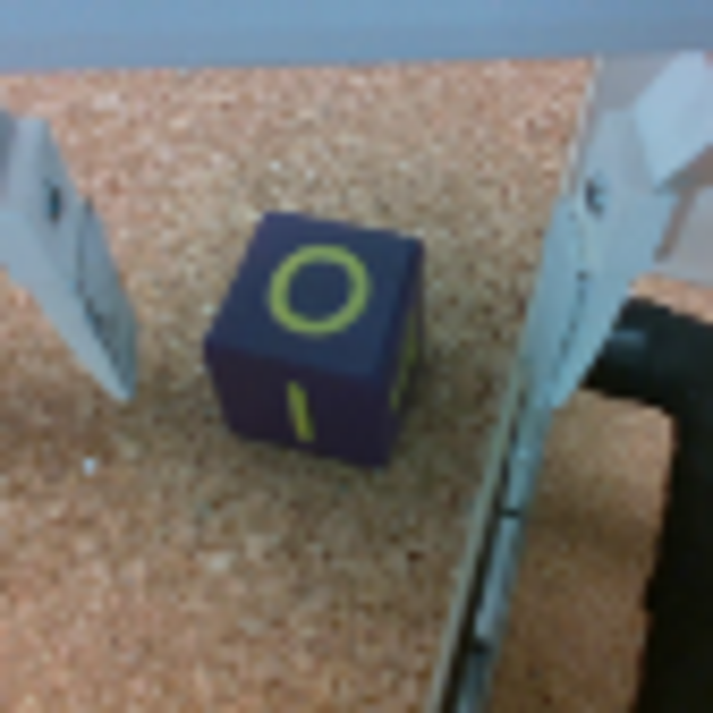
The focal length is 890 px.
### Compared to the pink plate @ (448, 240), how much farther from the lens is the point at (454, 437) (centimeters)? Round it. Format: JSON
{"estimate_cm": null}

